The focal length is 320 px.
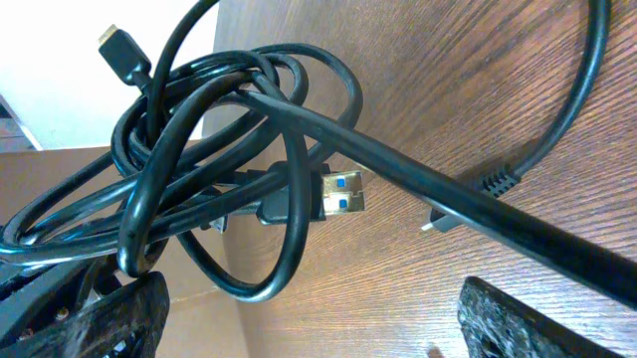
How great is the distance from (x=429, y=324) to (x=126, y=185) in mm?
189

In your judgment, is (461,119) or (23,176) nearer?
(461,119)

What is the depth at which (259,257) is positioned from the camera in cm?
55.9

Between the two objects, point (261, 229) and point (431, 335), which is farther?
point (261, 229)

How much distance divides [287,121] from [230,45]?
0.513 meters

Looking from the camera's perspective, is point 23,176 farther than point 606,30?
Yes

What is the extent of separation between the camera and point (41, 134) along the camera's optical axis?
695 millimetres

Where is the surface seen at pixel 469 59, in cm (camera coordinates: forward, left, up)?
(15.5, -7.4, 5.7)

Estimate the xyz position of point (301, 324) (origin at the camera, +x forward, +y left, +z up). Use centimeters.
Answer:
(41.9, 1.9, -19.1)

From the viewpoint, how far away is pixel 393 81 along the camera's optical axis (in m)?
0.203

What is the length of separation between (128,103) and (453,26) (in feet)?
2.368

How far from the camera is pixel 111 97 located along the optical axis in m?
0.667

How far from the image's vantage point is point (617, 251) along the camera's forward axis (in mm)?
114

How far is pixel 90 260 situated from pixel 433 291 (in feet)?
0.647

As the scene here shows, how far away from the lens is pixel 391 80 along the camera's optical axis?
205 mm

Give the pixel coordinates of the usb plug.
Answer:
(338, 194)

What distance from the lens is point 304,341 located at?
16.54 inches

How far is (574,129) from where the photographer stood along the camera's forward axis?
120 mm
